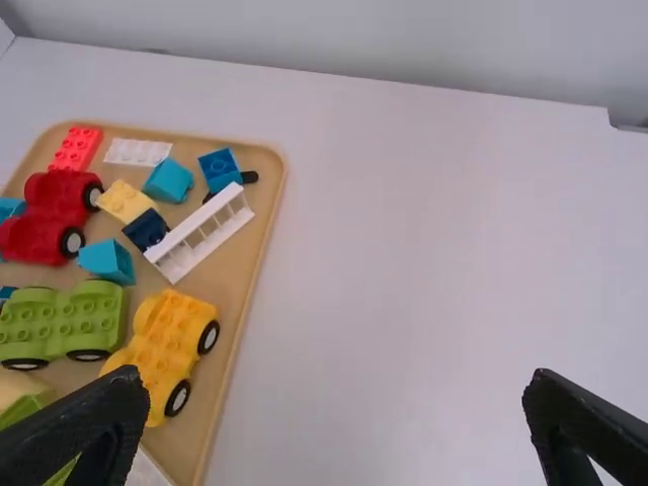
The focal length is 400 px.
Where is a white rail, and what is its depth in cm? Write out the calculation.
Pixel: (199, 233)
Edge pixels: (158, 269), (246, 198)
Apparent size = √((246 − 158)² + (269 − 198)²) = 113 px
Real size ≈ 9.6 cm
Depth = focal length × real size / apparent size = 400 × 9.6 / 113 = 34.0 cm
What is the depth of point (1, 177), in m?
0.40
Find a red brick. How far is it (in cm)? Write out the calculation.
Pixel: (76, 149)
Edge pixels: (61, 142), (91, 158)
Apparent size = √((91 − 61)² + (158 − 142)²) = 34 px
Real size ≈ 3.6 cm
Depth = focal length × real size / apparent size = 400 × 3.6 / 34 = 42.4 cm
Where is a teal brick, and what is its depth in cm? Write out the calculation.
Pixel: (169, 181)
Edge pixels: (158, 201), (182, 165)
Apparent size = √((182 − 158)² + (201 − 165)²) = 43 px
Real size ≈ 4.1 cm
Depth = focal length × real size / apparent size = 400 × 4.1 / 43 = 38.1 cm
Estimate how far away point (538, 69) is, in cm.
43.1
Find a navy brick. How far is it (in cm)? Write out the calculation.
Pixel: (147, 229)
Edge pixels: (132, 241), (162, 218)
Apparent size = √((162 − 132)² + (241 − 218)²) = 38 px
Real size ≈ 3.1 cm
Depth = focal length × real size / apparent size = 400 × 3.1 / 38 = 32.6 cm
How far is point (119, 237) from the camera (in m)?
0.37
